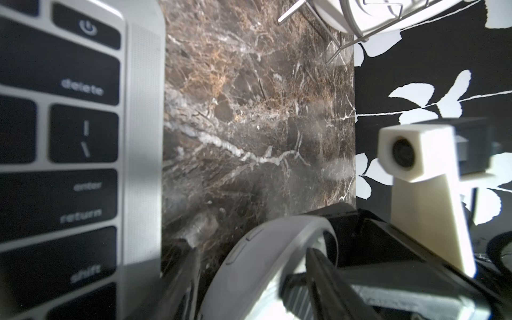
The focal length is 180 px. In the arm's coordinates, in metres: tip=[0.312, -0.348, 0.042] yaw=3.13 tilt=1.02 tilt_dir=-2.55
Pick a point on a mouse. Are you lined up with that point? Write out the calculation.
Mouse: at (263, 266)
Where the gripper would land, going straight down: (215, 242)
Offset right in the picture: about -0.005 m (as if seen from straight overhead; perspective puts the point's pixel right of the landing spot)
Offset up in the picture: about 0.001 m
Picture right, in the arm's axes = (cos(yaw), sin(yaw)) = (cos(3.13), sin(3.13)) = (-1.000, 0.012)
Picture up, in the arm's axes = (-sin(yaw), cos(yaw)) = (-0.012, -1.000)
Move = offset right * picture right + offset up * picture up = -0.005 * (-1.000, 0.012) + 0.001 * (-0.012, -1.000) = (0.005, -0.001) m
Goal = tip + move = (0.312, -0.348) + (0.005, -0.001) = (0.317, -0.349) m
Distance to move = sqrt(0.005^2 + (-0.001)^2) = 0.005 m
Lined up (within 0.02 m)? 0.005 < 0.02, so yes
